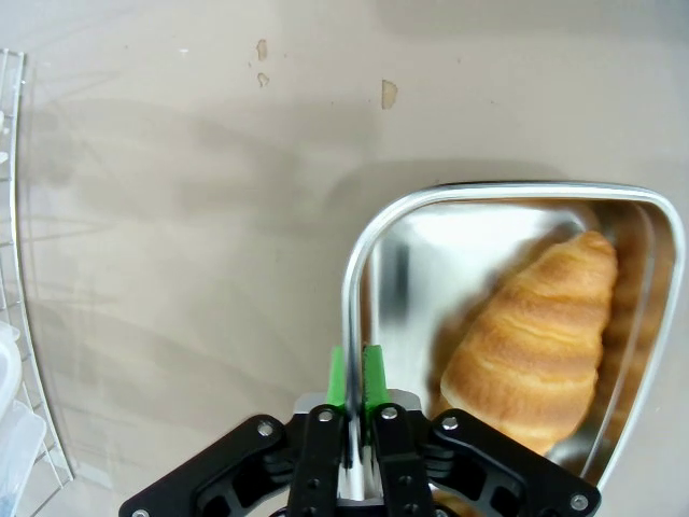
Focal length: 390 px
How far is the golden croissant at (533,345) away from point (533,261), in cm? 4.3 cm
I want to know how far the golden croissant at (533,345) is from the camera. In cm, please. 13.8 cm
Estimate the distance from the camera to point (149,37). In cm, please. 14.9 cm
How far off is point (636,181) from whoever took this picture, in cm? 15.8 cm
Could you estimate how far point (331,141) is from the camera, in cm? 16.0 cm
